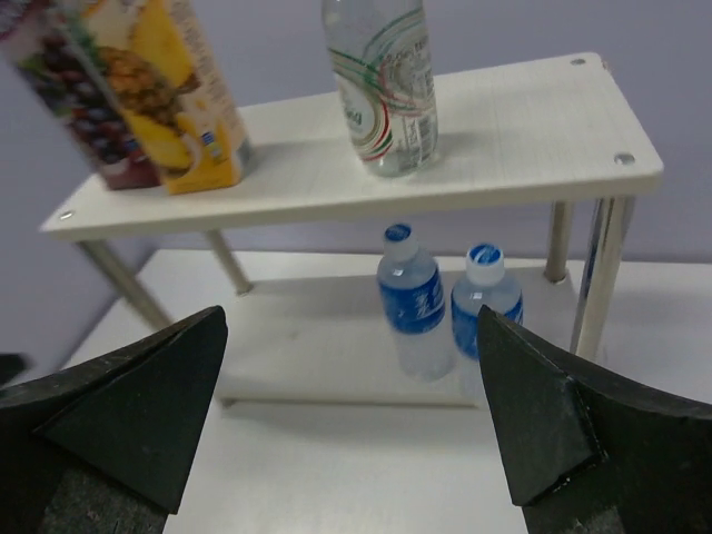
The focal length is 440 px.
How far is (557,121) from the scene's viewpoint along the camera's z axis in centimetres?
32.8

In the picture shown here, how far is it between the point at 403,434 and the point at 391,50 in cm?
44.0

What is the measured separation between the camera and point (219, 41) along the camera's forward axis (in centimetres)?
56.2

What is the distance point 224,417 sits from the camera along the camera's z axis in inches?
24.26

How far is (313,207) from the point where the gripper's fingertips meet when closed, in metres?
0.187

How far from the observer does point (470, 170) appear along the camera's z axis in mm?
309

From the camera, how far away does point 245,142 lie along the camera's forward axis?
0.386m

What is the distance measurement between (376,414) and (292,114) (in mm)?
380

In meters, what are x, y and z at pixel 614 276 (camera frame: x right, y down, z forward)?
(0.198, 0.009, 0.344)

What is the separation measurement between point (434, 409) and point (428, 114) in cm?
38.6

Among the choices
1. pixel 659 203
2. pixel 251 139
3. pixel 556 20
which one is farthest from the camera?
pixel 659 203

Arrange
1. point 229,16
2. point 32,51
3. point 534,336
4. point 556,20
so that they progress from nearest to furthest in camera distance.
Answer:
point 534,336
point 32,51
point 556,20
point 229,16

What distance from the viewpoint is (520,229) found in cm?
66.5

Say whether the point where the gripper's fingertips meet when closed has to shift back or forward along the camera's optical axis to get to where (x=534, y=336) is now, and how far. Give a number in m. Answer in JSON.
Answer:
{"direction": "back", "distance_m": 0.034}

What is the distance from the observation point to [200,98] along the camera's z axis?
1.082 feet

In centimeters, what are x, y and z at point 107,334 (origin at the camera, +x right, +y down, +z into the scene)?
(-47.3, 12.7, 79.6)

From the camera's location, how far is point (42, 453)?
6.7cm

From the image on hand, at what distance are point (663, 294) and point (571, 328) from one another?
7.35 inches

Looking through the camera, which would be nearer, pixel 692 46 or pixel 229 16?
pixel 692 46

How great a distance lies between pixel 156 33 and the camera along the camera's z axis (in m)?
0.292

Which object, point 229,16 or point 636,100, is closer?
point 636,100

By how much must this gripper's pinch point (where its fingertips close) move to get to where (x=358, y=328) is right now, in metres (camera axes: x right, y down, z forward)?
(-0.003, 0.068, 0.442)

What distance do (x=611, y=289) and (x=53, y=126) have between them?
0.880m

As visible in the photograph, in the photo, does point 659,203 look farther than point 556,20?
Yes

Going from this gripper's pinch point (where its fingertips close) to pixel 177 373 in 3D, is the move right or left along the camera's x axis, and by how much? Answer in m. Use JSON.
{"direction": "left", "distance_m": 0.043}

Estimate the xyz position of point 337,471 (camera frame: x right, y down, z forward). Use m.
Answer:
(-0.033, 0.250, 0.527)
